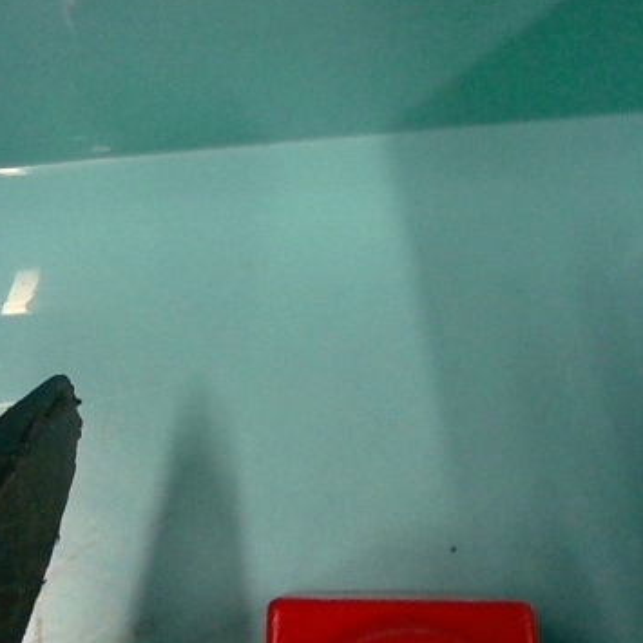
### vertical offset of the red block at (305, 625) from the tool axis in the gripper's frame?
down 5 mm

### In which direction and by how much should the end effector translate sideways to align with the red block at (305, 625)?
left 9 mm

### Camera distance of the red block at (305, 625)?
79 mm

